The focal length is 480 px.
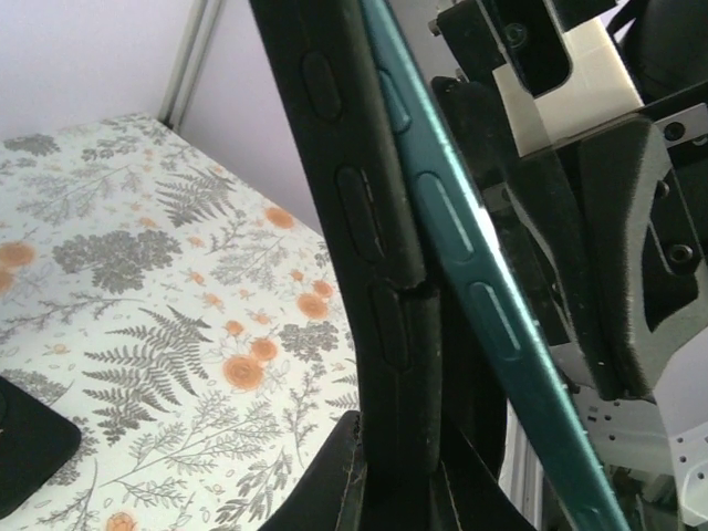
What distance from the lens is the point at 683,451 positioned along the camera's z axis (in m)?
0.408

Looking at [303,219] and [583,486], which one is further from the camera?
[303,219]

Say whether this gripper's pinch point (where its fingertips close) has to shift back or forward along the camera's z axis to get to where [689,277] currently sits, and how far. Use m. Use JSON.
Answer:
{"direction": "forward", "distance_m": 0.035}

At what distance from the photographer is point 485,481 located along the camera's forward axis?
2.46 inches

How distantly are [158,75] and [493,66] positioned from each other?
0.711m

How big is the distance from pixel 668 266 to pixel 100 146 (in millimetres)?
683

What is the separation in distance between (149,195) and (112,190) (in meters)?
0.043

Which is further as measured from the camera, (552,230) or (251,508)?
(251,508)

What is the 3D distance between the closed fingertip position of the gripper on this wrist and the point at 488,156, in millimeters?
70

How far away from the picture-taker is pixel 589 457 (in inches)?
2.45

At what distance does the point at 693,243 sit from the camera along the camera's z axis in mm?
133

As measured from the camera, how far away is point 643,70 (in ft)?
0.621

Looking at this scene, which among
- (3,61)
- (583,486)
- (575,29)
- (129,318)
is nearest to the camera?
(583,486)

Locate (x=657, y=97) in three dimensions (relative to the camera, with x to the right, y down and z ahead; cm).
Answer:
(12.6, -6.9, 18.7)

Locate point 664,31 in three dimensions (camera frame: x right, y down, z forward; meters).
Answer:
(0.125, -0.095, 0.182)

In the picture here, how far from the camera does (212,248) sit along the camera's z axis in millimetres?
608

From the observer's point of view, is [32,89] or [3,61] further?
[32,89]

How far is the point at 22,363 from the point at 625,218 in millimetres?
451

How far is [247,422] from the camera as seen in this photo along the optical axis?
0.456m

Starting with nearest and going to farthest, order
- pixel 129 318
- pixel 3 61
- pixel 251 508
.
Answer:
pixel 251 508 → pixel 129 318 → pixel 3 61

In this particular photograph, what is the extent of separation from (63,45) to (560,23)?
1.991ft

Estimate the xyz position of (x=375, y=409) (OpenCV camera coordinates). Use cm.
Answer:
(0.3, 2.0, 6.7)

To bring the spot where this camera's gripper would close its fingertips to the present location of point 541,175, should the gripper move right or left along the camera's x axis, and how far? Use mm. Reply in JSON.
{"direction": "right", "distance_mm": 43}

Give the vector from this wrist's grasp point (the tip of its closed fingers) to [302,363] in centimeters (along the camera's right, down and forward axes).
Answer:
(-6.5, 7.5, 44.5)

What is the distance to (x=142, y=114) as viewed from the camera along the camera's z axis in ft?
2.460

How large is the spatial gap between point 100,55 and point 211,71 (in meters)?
0.171

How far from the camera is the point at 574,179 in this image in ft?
0.427
